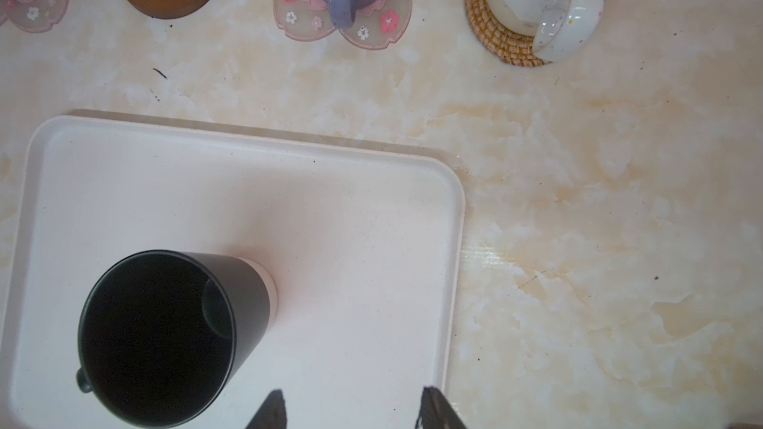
From the camera's point of view, which way should the gripper move to get away from the black cup at (151, 373), left or right? Right.
If the arm reached for the image centre instead of the black cup at (151, 373), which way would it be off from the black cup at (151, 373), left or right? Right.
